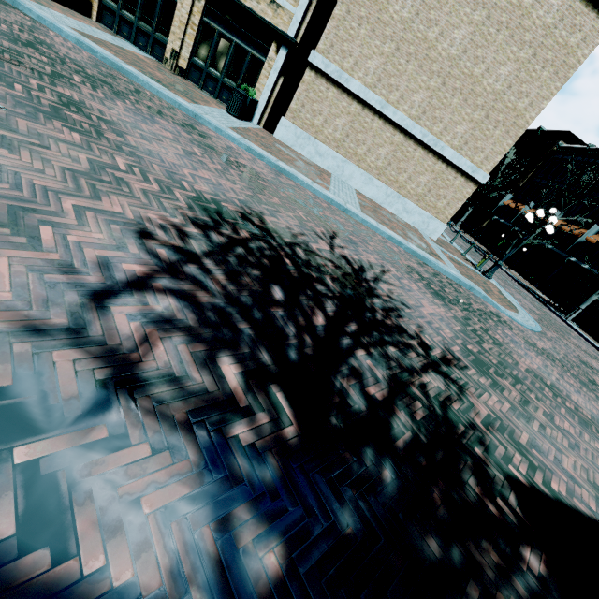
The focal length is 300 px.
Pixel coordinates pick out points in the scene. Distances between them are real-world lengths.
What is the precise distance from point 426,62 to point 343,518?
610 inches

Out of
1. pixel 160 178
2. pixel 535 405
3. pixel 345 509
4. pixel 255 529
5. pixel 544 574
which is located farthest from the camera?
pixel 535 405

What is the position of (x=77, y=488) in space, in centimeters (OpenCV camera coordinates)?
(-98, 84, 133)

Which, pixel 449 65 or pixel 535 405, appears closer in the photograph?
pixel 535 405

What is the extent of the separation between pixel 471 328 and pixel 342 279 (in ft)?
12.1

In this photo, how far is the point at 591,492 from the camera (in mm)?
3703

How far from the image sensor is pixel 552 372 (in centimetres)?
738

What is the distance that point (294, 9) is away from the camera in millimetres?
11523

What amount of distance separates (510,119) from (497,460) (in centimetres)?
1474

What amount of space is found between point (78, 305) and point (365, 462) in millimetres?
2331

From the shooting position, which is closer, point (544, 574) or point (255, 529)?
point (255, 529)

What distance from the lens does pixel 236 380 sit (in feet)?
7.28

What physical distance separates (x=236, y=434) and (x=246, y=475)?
0.82 ft

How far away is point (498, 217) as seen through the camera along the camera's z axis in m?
40.4

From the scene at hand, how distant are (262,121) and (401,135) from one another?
6.27m

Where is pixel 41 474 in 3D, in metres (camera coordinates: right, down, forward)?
(-1.12, 0.76, 1.30)

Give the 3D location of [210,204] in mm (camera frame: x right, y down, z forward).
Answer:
(-1324, -1408, 4438)

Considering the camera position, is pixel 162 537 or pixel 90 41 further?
pixel 90 41

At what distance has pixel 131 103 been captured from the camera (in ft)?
20.9

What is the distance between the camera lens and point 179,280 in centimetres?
276

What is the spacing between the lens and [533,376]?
6.25 metres

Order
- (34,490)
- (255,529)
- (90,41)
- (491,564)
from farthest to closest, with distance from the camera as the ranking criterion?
(90,41), (491,564), (255,529), (34,490)

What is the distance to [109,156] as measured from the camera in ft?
12.9
